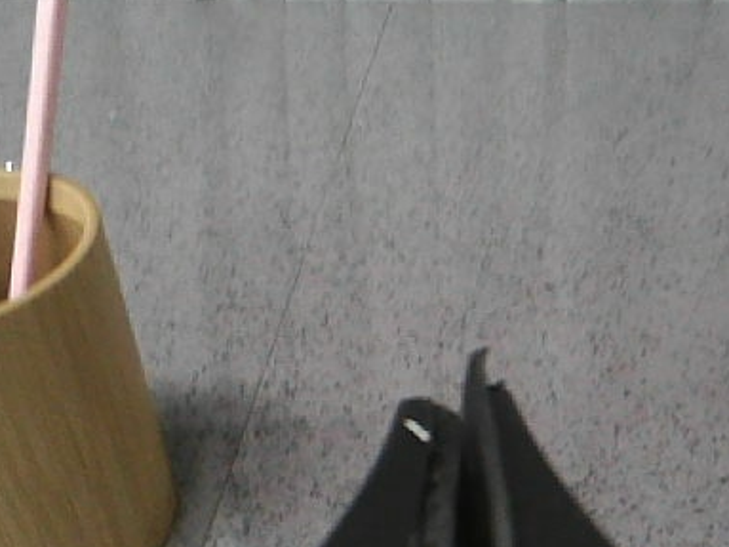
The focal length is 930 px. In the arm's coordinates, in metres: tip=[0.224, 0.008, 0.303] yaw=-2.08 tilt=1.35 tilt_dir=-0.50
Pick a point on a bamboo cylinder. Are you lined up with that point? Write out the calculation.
Bamboo cylinder: pixel (8, 418)
Where the gripper would land if lowered vertically: below the image
Error right in the image: about -0.128 m
Error up in the image: about 0.106 m
Image right, in the arm's axes = (cos(yaw), sin(yaw)) = (cos(-2.08), sin(-2.08)) = (-0.487, -0.873)
Image up, in the arm's axes = (-sin(yaw), cos(yaw)) = (0.873, -0.487)
Move = error right * image right + error up * image up = -0.128 * (-0.487, -0.873) + 0.106 * (0.873, -0.487) = (0.155, 0.060) m
Goal = tip + move = (0.224, 0.008) + (0.155, 0.060) = (0.379, 0.068) m
Length of the move = sqrt(0.155^2 + 0.060^2) = 0.166 m
Lined up (within 0.02 m)? 0.166 >= 0.02, so no
